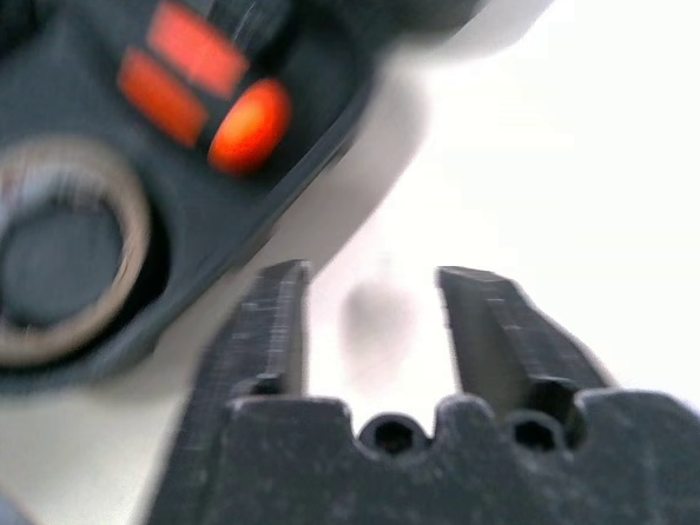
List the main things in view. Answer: There is a dark tray holding a beige ring-shaped roll and a black object with orange-red parts, on a white surface, with black gripper jaws in front.
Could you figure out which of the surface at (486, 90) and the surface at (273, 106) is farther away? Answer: surface at (486, 90)
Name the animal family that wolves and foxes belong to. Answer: The dog family, Canidae
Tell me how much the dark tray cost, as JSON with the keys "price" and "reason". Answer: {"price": null, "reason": "The photo doesn't show what the tray cost."}
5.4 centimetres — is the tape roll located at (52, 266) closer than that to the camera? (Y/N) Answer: N
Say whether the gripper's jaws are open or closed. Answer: The gripper's jaws are open, with a gap between them.
